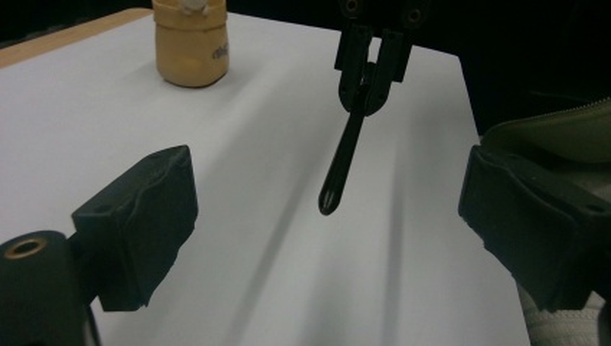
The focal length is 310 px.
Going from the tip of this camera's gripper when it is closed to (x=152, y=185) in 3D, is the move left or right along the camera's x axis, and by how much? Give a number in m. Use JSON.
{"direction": "left", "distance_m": 0.047}

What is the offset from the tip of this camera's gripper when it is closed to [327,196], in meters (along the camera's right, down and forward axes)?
(-0.002, 0.007, 0.004)

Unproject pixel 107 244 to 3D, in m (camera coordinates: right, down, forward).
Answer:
(-0.041, 0.015, 0.064)

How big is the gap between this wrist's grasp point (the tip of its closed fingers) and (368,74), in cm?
7.5

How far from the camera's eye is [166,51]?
316mm

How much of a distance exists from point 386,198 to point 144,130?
0.216 meters

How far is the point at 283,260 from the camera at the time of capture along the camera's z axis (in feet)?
0.628

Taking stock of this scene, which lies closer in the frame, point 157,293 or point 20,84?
point 157,293

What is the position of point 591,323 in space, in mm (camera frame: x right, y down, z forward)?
(182, 96, 199)

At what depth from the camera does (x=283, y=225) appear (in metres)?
0.212

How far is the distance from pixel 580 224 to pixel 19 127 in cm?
35.9

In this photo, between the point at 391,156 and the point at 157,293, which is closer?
the point at 157,293

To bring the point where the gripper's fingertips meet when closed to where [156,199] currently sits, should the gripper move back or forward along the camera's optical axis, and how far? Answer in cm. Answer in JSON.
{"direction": "back", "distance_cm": 3.6}

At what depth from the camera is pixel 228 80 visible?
363mm

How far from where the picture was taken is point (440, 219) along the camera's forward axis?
231mm

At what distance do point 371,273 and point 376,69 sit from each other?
118mm

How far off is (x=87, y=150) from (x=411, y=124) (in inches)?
11.77

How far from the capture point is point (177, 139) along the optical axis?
0.271 m

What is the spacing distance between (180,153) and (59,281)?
44mm

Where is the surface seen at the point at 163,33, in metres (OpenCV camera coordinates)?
(-0.140, -0.138, 0.307)

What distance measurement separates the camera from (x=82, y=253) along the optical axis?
0.065 m

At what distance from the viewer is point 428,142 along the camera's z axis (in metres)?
0.308

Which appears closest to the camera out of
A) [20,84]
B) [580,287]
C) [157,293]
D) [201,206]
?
[580,287]

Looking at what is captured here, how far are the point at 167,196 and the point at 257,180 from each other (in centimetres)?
16.0

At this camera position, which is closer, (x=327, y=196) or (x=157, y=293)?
(x=327, y=196)

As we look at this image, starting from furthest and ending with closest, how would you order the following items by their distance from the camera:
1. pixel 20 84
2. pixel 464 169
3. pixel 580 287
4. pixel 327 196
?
pixel 20 84, pixel 464 169, pixel 327 196, pixel 580 287

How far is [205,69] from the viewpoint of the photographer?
0.329 m
